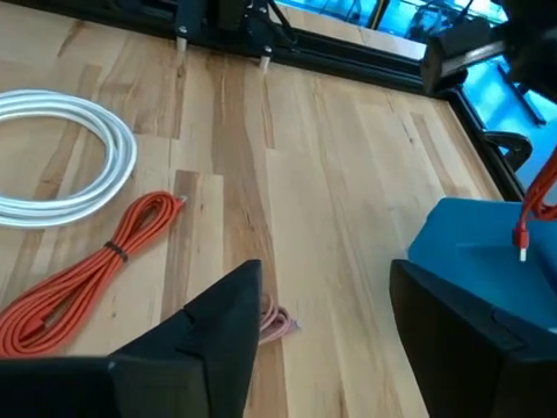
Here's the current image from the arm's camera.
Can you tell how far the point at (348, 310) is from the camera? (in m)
Its depth is about 0.311 m.
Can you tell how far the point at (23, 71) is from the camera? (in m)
Its depth is about 0.375 m.
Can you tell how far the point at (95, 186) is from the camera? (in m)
Its depth is about 0.304 m.
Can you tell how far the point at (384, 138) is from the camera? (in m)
Its depth is about 0.480 m.
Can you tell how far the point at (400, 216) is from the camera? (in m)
Its depth is about 0.399 m.
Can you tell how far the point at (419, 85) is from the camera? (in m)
Its depth is about 0.568 m.
